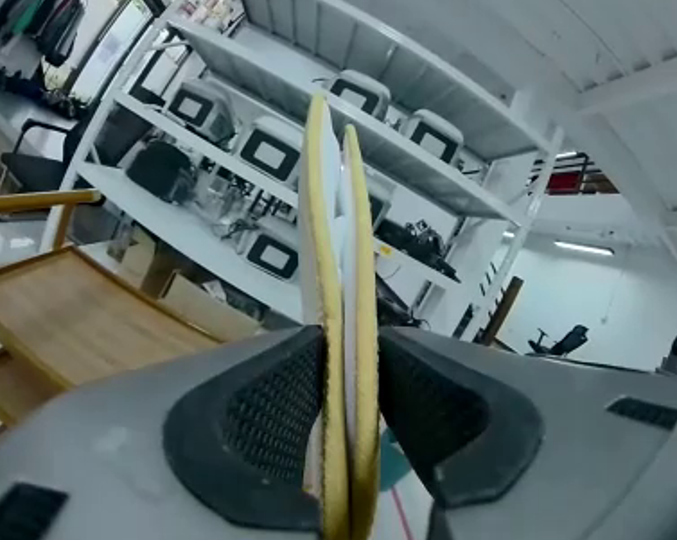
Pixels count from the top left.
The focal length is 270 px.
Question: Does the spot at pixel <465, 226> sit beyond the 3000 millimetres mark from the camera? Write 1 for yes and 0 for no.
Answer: 0

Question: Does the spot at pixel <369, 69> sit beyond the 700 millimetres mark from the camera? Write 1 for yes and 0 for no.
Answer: 1

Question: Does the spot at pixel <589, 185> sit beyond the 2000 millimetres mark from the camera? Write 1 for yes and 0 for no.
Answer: 1

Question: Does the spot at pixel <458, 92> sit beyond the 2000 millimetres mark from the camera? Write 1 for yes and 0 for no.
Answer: 0

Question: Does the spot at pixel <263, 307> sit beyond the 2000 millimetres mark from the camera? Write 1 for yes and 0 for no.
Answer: 0

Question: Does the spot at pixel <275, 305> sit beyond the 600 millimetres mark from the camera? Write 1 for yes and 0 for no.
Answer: 1

